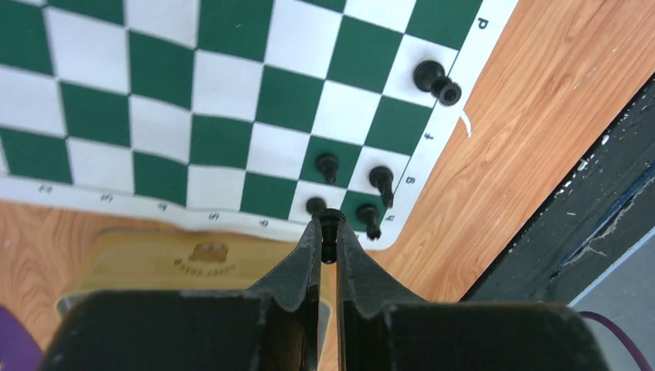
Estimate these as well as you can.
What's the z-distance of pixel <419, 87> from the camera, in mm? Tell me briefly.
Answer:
The distance between the lens and pixel <419, 87> is 205 mm.
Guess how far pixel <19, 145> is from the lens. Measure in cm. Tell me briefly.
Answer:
From the lens, pixel <19, 145> is about 20.5 cm away.
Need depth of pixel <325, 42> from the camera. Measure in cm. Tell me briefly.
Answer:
Pixel <325, 42> appears at a camera distance of 18.9 cm.
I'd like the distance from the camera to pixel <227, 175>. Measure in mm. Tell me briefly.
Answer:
From the lens, pixel <227, 175> is about 231 mm away.
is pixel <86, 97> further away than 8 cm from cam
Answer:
Yes
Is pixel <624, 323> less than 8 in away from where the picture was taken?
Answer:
No
